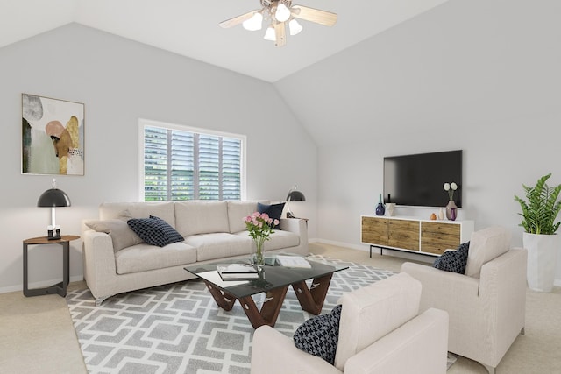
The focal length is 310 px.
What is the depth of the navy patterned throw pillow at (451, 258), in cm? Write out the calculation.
Endpoints: (467, 241), (461, 274)
True span ≈ 23.5 cm
Apparent span = √((467 - 461)² + (274 - 241)²) = 34 px
Depth = focal length × true span / apparent span = 310 × 23.5 / 34 = 214.3 cm
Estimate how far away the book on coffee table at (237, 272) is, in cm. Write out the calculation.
Endpoints: (217, 272), (258, 271)
True span ≈ 34.5 cm
Apparent span = √((258 - 217)² + (272 - 271)²) = 41 px
Depth = focal length × true span / apparent span = 310 × 34.5 / 41 = 260.9 cm
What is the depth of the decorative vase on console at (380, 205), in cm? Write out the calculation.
Endpoints: (380, 193), (380, 216)
True span ≈ 37.7 cm
Apparent span = 216 - 193 = 23 px
Depth = focal length × true span / apparent span = 310 × 37.7 / 23 = 508.1 cm
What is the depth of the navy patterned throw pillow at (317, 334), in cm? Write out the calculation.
Endpoints: (333, 307), (333, 365)
True span ≈ 21.6 cm
Apparent span = 365 - 307 = 58 px
Depth = focal length × true span / apparent span = 310 × 21.6 / 58 = 115.4 cm
